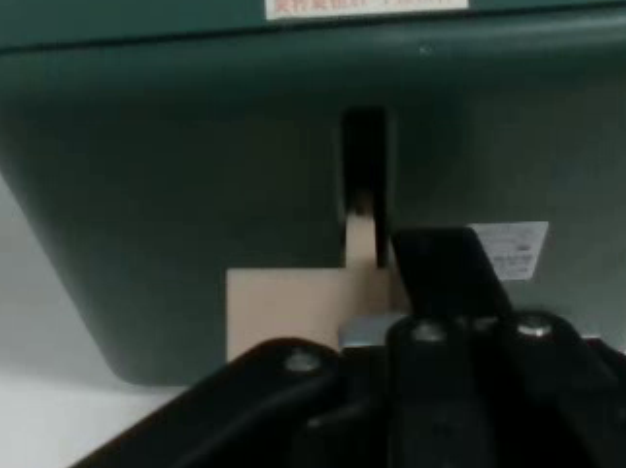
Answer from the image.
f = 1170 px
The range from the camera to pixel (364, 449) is 145 mm.
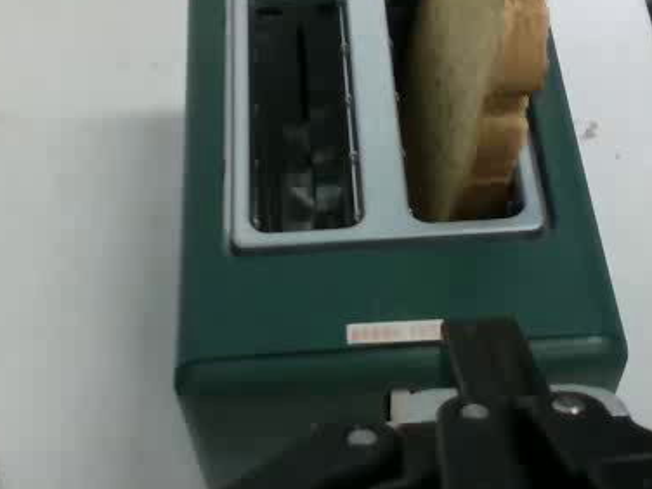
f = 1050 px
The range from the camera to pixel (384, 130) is 346 mm.
